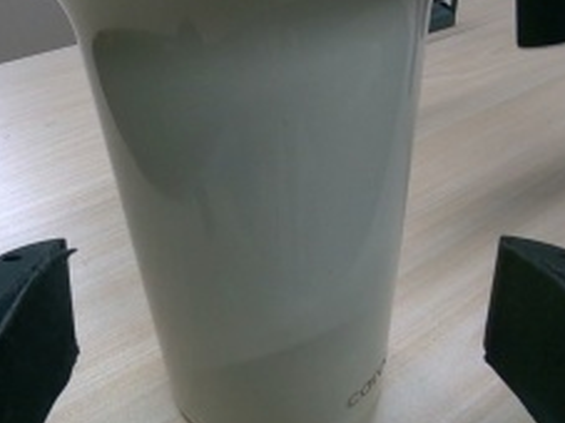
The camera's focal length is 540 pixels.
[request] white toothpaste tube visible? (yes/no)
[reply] no
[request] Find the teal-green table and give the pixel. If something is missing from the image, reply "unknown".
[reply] unknown
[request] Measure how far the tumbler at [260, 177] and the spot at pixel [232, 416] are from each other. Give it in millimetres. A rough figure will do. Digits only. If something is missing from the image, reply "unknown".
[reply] 86
